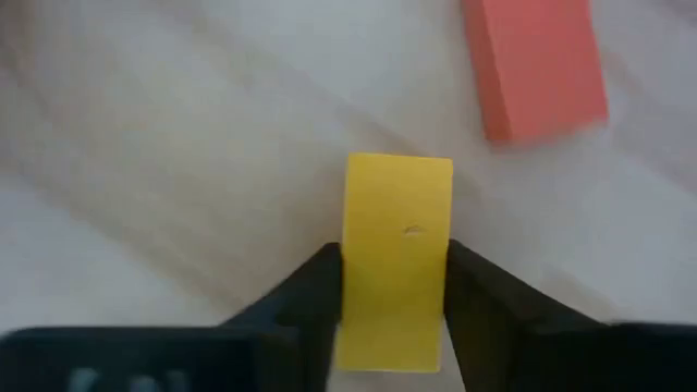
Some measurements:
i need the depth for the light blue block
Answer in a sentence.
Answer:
I can't tell, because I don't see any light blue block.
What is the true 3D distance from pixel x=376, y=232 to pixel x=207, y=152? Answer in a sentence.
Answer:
It comes to 5.8 centimetres.
